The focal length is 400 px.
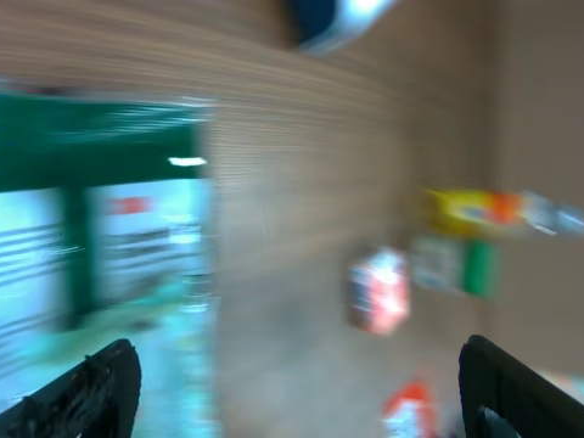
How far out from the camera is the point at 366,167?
0.39 metres

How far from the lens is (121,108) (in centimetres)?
18.4

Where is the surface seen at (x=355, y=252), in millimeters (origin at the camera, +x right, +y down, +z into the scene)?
(61, 32, 379)

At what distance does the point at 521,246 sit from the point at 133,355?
877mm

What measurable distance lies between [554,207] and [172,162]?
0.44 metres

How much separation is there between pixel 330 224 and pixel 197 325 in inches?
6.35

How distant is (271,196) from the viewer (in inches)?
11.00

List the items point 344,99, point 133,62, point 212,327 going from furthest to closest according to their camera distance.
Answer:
1. point 344,99
2. point 212,327
3. point 133,62

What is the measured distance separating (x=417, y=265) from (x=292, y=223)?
23.2cm

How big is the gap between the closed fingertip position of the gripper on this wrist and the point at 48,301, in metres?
0.12

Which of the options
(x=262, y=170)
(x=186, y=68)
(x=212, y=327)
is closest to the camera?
(x=186, y=68)

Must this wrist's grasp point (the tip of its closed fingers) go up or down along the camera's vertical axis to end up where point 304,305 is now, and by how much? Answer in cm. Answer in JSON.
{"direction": "down", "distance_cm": 3.7}

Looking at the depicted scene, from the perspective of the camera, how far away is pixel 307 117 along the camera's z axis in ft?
1.00

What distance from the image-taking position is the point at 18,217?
0.490 feet

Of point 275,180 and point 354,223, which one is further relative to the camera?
point 354,223

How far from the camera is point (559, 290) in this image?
77.6 cm

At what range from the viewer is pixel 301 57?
29.5cm

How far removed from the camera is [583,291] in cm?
74.9

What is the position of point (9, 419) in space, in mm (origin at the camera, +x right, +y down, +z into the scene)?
(-44, 31, 61)

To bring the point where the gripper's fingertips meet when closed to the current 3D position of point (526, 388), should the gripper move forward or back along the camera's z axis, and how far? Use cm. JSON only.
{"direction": "back", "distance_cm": 2.8}

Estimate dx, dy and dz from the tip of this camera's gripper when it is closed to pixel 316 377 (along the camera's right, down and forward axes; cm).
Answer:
(2.1, 10.4, 24.6)

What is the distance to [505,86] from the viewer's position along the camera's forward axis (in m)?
0.77

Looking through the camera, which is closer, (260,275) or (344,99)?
(260,275)

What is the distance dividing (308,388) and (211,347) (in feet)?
0.41

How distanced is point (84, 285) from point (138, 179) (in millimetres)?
52

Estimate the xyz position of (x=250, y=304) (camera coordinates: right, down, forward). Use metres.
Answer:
(-0.029, 0.059, 0.270)

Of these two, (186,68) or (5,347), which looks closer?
(5,347)
